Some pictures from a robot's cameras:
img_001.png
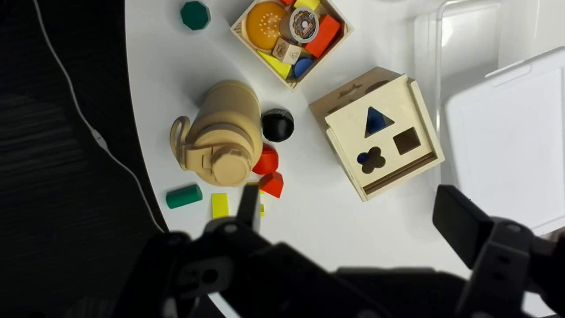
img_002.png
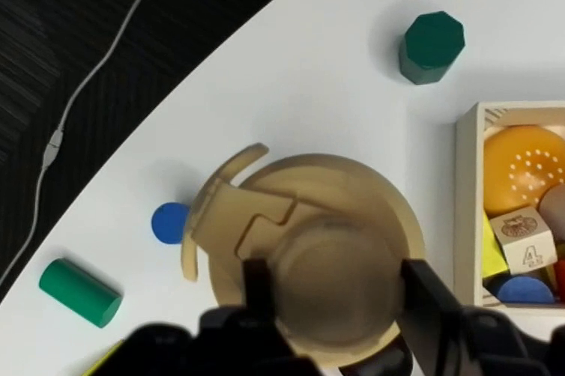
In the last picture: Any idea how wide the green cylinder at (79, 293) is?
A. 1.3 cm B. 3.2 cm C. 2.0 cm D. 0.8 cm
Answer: B
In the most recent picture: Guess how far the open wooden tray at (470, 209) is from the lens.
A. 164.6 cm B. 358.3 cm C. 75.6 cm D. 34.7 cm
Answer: D
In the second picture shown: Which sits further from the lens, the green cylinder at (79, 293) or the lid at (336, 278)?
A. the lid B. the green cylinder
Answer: B
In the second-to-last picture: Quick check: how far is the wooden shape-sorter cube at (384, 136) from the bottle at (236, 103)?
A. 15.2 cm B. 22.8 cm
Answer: B
